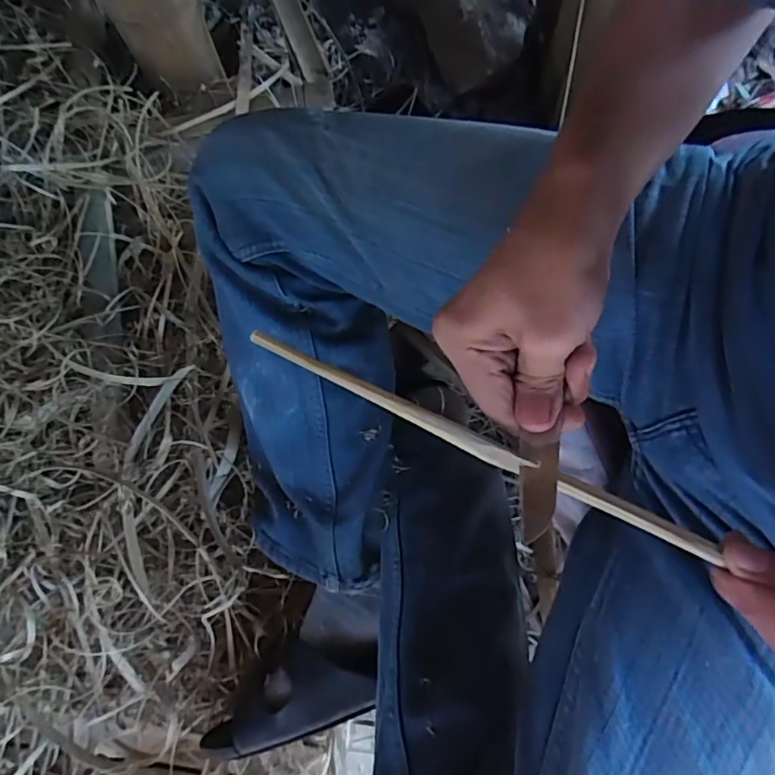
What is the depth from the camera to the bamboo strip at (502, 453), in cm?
26.8
